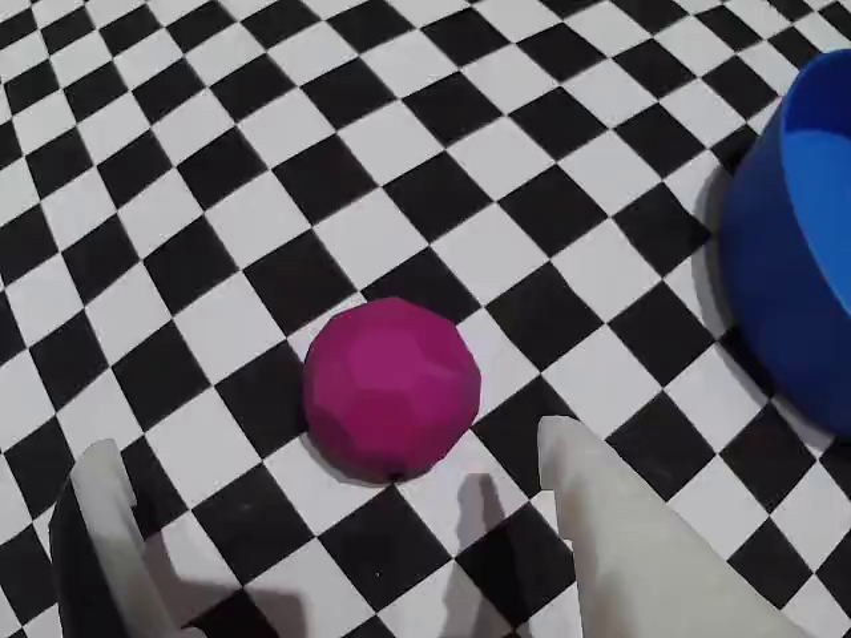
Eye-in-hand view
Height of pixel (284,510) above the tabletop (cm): 0.0
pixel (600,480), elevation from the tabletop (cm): 5.4
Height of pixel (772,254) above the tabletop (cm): 2.7
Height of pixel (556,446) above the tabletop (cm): 4.2
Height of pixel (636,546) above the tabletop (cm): 6.6
